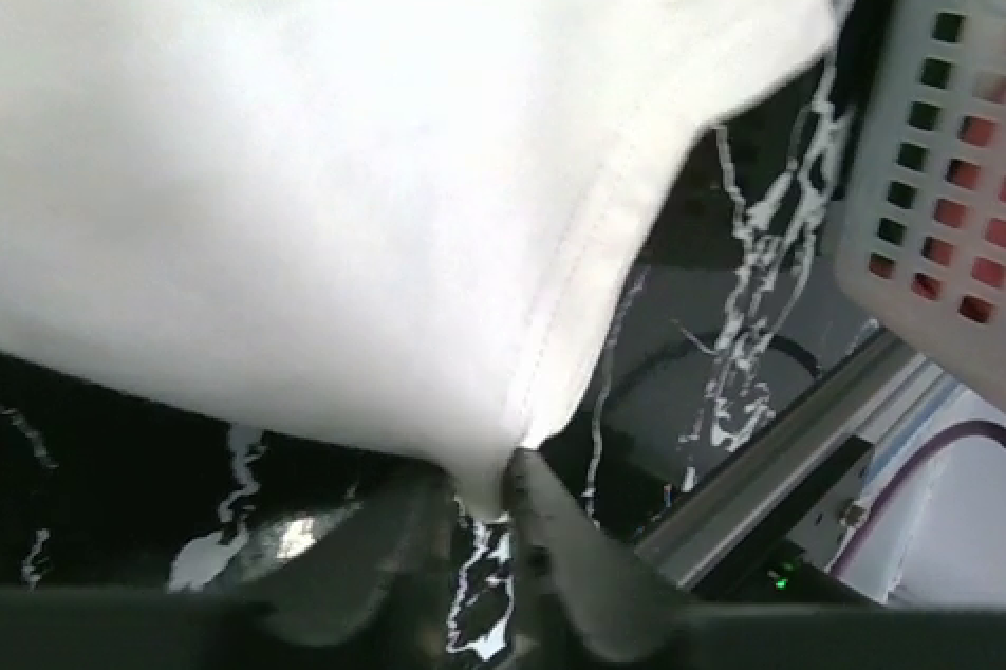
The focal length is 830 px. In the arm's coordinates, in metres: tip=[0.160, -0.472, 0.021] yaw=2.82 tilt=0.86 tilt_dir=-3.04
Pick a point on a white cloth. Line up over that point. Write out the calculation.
White cloth: at (296, 140)
Spot straight below the gripper: (474, 471)
Error right in the picture ≈ -0.027 m
Error up in the picture ≈ 0.065 m
Picture right, in the arm's axes = (cos(yaw), sin(yaw)) = (cos(2.82), sin(2.82)) = (-0.949, 0.316)
Picture up, in the arm's axes = (-sin(yaw), cos(yaw)) = (-0.316, -0.949)
Move = error right * picture right + error up * picture up = -0.027 * (-0.949, 0.316) + 0.065 * (-0.316, -0.949) = (0.005, -0.070) m
Target = tip + move = (0.160, -0.472) + (0.005, -0.070) = (0.165, -0.542) m
Length of the move = sqrt(0.005^2 + (-0.070)^2) = 0.070 m
Lined up before moving (within 0.02 m)? 0.070 >= 0.02, so no
